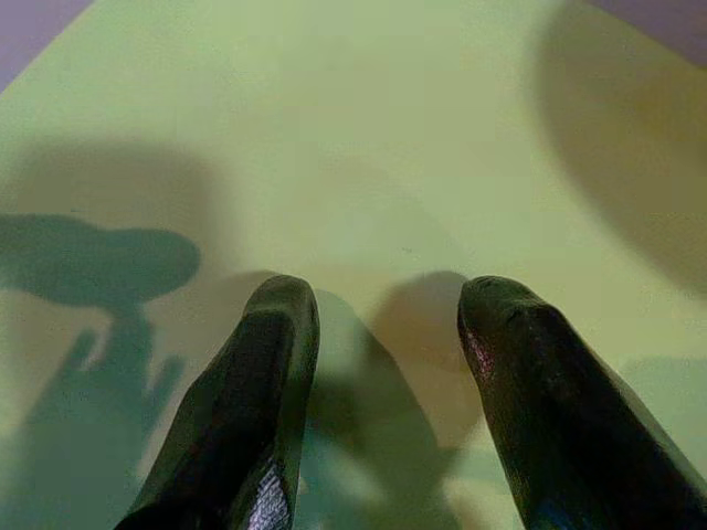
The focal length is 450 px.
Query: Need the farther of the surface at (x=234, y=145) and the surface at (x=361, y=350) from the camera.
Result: the surface at (x=234, y=145)
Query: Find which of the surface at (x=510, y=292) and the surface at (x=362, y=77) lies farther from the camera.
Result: the surface at (x=362, y=77)
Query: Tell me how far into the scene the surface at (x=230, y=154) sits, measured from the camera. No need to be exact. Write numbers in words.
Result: twelve centimetres
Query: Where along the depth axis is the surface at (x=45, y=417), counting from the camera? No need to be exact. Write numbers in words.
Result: ten centimetres
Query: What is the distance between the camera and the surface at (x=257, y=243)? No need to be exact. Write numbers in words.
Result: twelve centimetres
